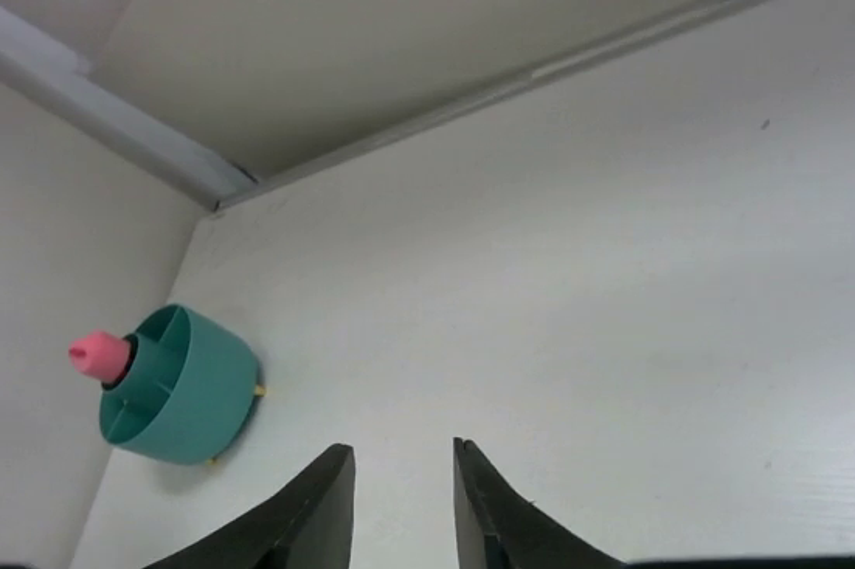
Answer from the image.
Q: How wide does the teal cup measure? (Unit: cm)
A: To grasp the teal cup, the gripper must open about 11.3 cm.
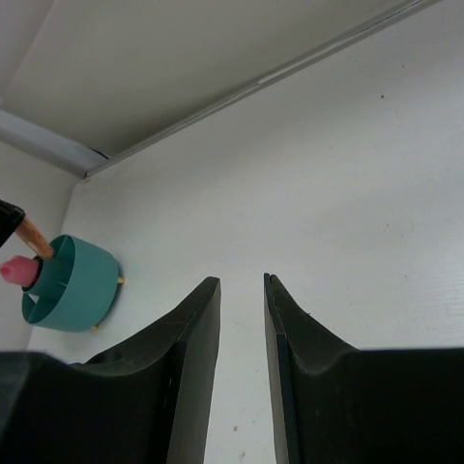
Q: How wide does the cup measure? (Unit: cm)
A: To grasp the cup, the gripper must open about 11.7 cm.
